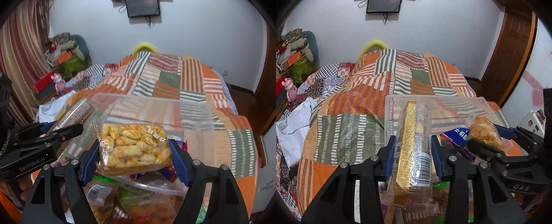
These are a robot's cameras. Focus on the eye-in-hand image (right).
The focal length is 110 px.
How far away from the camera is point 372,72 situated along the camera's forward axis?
0.439 meters

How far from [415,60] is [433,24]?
101.8cm

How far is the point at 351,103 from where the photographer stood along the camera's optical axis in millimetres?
231

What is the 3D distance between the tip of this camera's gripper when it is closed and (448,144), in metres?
0.117

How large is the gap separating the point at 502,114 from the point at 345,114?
515mm

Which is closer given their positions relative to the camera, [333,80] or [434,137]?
[434,137]

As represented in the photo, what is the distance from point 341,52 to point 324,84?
2.595 ft

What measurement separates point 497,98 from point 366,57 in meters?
2.160

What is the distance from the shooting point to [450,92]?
0.519m

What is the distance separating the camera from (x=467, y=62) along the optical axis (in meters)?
1.676

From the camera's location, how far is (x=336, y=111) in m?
0.214

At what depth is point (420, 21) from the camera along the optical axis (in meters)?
1.019

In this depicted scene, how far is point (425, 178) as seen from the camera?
0.250 ft

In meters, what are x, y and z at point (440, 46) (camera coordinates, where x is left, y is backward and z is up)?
(-0.389, -1.363, 0.994)

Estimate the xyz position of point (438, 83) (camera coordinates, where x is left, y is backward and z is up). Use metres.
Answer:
(-0.132, -0.547, 0.149)

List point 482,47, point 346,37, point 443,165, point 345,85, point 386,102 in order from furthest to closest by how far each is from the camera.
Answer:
1. point 482,47
2. point 346,37
3. point 345,85
4. point 386,102
5. point 443,165

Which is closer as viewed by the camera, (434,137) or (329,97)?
(434,137)

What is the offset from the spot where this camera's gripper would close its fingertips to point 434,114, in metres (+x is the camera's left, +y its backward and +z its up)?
(-0.055, -0.154, 0.027)

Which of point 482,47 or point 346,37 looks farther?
point 482,47

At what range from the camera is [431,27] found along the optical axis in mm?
1115

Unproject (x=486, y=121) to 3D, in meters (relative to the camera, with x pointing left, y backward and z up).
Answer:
(-0.112, -0.137, -0.015)

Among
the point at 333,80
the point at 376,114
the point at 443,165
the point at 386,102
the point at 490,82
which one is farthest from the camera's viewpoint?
the point at 490,82

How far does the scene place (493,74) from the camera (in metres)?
1.607

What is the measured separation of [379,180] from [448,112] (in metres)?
0.271

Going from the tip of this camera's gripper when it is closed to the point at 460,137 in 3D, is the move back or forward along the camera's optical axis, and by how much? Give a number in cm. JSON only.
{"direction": "forward", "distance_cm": 6.5}

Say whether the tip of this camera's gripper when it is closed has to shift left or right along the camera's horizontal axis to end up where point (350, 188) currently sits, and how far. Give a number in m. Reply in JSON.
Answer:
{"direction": "left", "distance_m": 0.044}

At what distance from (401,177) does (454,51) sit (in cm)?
188.0
